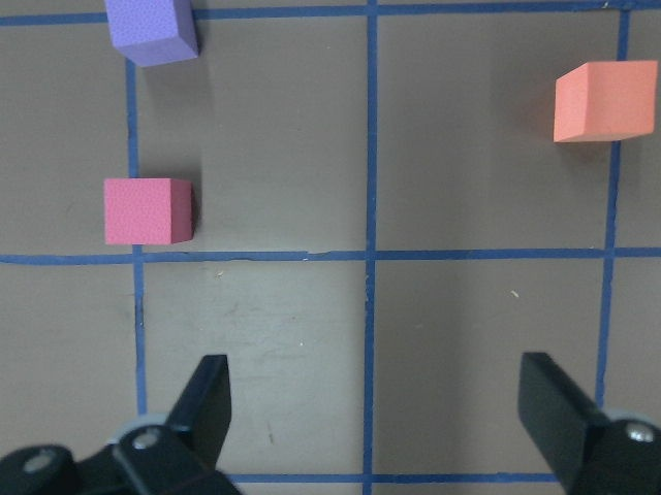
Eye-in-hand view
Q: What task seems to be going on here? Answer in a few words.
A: Picking up or arranging coloured blocks
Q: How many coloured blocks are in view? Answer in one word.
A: Three
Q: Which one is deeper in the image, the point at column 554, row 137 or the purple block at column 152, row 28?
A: The point at column 554, row 137.
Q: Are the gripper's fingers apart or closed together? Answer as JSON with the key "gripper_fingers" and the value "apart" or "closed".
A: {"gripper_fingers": "apart"}
